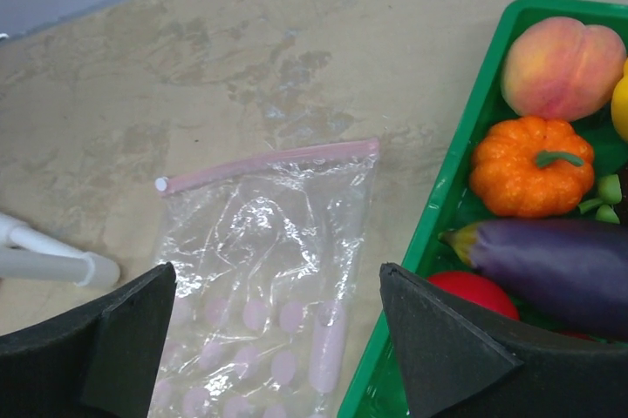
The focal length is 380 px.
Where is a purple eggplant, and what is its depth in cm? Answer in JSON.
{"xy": [567, 263], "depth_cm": 24.3}
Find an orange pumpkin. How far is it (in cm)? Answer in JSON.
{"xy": [530, 180], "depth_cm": 27.0}
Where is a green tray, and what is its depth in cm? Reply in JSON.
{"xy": [467, 212], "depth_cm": 32.7}
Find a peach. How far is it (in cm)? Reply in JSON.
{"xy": [562, 73], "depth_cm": 26.5}
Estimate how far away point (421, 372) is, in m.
0.11
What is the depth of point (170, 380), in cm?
39.2
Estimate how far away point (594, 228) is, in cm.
25.0
